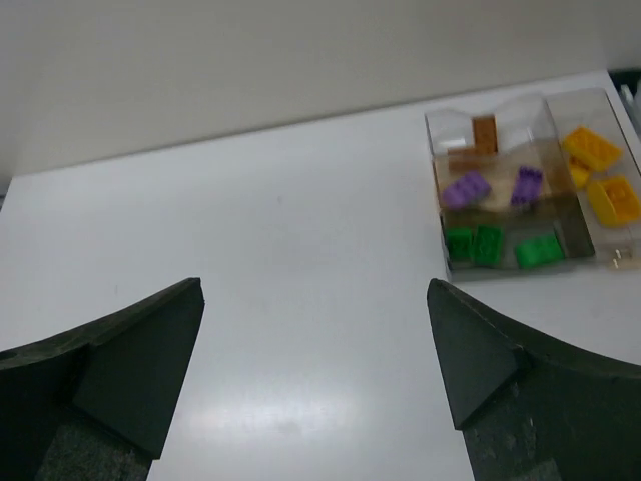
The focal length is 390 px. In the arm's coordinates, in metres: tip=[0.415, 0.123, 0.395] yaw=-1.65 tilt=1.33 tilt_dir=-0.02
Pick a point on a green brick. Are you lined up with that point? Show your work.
Green brick: at (488, 241)
Going straight down, the gripper lands at: (392, 385)
Gap right in the image: about 0.136 m
Gap up in the image: about 0.172 m
Image right, in the arm's axes = (cos(yaw), sin(yaw)) = (cos(-1.65), sin(-1.65)) = (-0.079, -0.997)
Image up, in the arm's axes = (-sin(yaw), cos(yaw)) = (0.997, -0.079)
Move = gap right * image right + gap up * image up = 0.136 * (-0.079, -0.997) + 0.172 * (0.997, -0.079) = (0.161, -0.149) m
Goal = tip + move = (0.415, 0.123) + (0.161, -0.149) = (0.576, -0.026) m
Distance to move = sqrt(0.161^2 + (-0.149)^2) = 0.219 m
Lined up (within 0.02 m)? 0.219 >= 0.02, so no
